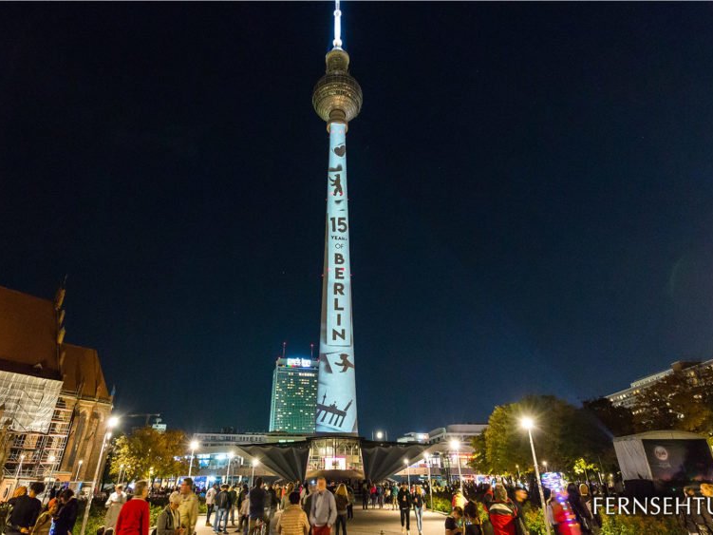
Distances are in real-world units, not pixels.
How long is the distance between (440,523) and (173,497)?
16.0 metres

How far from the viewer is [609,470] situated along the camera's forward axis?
46.5m

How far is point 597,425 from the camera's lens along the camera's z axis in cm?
4604

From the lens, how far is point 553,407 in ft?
151

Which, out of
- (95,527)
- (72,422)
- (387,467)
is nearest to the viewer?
(95,527)

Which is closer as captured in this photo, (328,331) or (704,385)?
(704,385)

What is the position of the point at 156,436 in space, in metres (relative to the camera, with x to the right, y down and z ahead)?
(-27.28, 22.79, 54.90)

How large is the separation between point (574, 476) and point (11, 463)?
231 feet

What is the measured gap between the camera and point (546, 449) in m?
44.1

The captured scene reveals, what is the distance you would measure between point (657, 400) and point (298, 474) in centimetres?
3729

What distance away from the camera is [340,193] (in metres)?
57.8

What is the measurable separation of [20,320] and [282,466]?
125 ft

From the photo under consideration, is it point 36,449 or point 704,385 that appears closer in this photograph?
point 704,385

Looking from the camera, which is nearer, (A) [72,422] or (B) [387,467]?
(B) [387,467]

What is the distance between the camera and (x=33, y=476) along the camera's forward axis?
140ft

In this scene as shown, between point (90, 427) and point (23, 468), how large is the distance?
8.78 metres

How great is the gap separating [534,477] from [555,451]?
4253 millimetres

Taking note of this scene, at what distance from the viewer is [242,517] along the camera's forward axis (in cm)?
1581

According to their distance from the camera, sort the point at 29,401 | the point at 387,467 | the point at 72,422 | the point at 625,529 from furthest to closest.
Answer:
the point at 72,422
the point at 29,401
the point at 387,467
the point at 625,529

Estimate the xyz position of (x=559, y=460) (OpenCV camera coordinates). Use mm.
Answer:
(21385, 20277, 44224)

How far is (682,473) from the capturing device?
21.2m

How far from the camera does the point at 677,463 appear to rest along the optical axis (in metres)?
21.3

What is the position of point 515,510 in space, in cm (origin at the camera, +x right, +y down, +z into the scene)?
(350, 535, 921)
